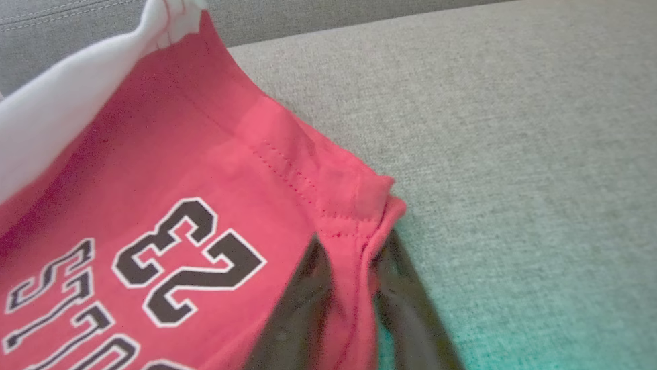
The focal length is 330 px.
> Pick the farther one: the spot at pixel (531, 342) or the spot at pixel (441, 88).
the spot at pixel (441, 88)
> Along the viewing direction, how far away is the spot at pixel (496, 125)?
11 centimetres
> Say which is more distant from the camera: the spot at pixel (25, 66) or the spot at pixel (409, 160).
the spot at pixel (25, 66)
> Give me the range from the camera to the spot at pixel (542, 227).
9 centimetres
